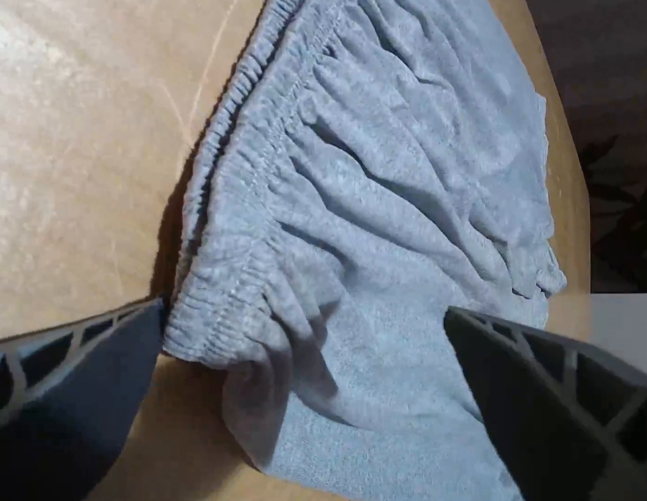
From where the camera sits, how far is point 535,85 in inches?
19.54

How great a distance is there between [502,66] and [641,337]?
2.933 ft

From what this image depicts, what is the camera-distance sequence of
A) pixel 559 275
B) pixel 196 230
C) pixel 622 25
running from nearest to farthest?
1. pixel 196 230
2. pixel 559 275
3. pixel 622 25

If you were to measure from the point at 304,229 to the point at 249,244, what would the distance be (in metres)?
0.027

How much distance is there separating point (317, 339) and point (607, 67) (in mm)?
1435

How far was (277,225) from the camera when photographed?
0.142 m

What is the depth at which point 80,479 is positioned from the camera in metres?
0.074

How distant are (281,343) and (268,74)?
0.084m

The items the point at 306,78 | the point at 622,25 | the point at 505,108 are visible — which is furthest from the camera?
the point at 622,25

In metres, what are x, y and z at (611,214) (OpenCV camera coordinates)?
(0.909, -0.100, 1.373)

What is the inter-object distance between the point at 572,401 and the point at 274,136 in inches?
4.19

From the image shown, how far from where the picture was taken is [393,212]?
0.191 m

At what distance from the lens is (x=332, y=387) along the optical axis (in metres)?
0.162

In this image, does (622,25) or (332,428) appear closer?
(332,428)

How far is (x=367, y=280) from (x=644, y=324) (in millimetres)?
1075

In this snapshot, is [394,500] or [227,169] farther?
[394,500]

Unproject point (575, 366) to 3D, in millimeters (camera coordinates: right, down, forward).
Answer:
(45, 21, 80)

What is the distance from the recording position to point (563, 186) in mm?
616

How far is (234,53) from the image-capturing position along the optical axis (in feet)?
0.444

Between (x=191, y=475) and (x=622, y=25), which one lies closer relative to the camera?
(x=191, y=475)

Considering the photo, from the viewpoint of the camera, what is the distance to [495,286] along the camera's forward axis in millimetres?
313

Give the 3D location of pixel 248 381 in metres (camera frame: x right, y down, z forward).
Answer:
(-0.021, 0.038, 0.132)

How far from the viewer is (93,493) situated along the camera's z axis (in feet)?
0.330
